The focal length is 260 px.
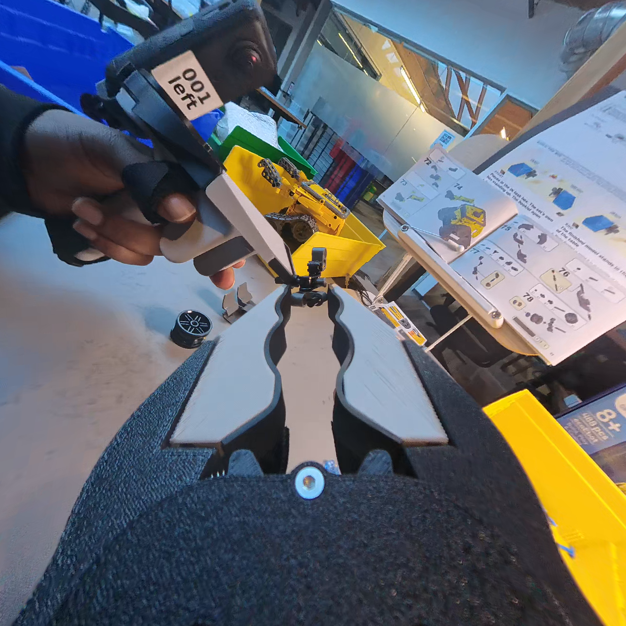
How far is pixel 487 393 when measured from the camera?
274.2cm

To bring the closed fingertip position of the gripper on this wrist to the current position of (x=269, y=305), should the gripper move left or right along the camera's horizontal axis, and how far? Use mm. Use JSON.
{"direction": "left", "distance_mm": 19}

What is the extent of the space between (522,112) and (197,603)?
4.700 meters

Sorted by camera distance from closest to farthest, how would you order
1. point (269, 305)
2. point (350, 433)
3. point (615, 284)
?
point (350, 433) → point (269, 305) → point (615, 284)

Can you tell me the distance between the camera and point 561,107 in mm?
1860

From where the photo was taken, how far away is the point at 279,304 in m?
0.115

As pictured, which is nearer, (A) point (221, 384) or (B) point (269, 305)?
(A) point (221, 384)

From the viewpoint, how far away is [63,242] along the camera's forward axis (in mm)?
175

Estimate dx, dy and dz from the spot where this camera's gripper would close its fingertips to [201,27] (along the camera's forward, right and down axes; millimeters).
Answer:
(6, -67, -158)

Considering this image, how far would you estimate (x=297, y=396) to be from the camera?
274 millimetres

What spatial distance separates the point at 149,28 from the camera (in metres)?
1.552

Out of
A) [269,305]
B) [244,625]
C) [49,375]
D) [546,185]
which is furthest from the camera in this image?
[546,185]

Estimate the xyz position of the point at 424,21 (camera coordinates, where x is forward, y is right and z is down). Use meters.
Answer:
(3.626, 1.533, -4.027)

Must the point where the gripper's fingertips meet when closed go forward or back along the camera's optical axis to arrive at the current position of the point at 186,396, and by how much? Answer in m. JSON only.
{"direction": "back", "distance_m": 0.079}

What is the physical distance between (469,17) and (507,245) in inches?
193.61

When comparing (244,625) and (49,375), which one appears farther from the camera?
(49,375)

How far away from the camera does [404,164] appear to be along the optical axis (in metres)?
4.020

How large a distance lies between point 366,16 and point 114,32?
5.754m

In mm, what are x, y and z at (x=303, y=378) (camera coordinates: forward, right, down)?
(297, -11, 74)

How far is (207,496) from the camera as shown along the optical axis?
0.162 ft

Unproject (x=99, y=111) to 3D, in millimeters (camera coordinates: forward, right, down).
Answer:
(181, -147, -139)

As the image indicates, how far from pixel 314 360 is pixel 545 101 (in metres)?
4.338

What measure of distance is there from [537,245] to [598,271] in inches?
2.97

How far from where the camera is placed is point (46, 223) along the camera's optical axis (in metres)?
0.175

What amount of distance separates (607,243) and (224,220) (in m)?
0.489

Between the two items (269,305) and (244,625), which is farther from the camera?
(269,305)

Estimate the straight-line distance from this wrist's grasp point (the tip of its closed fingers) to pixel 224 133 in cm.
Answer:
63.7
